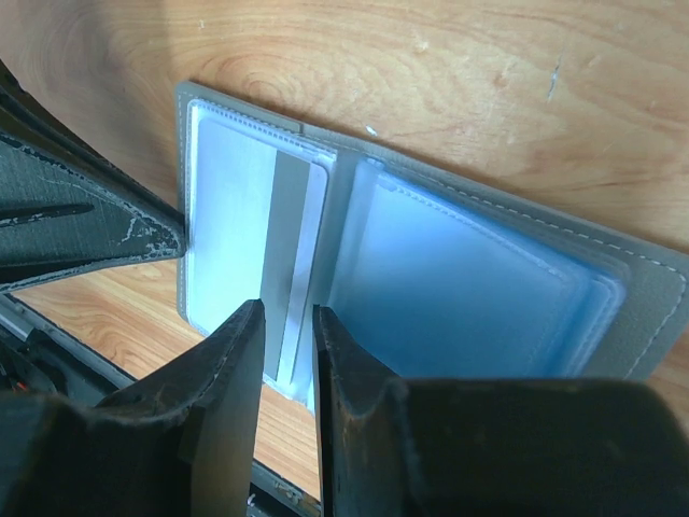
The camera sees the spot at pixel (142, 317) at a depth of 23.3 centimetres.
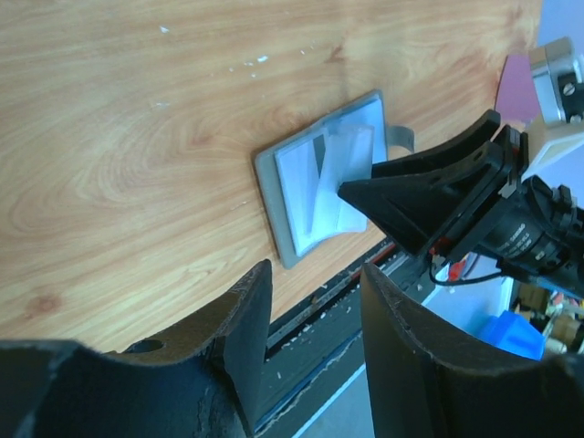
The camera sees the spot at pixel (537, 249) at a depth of 25.2 centimetres.
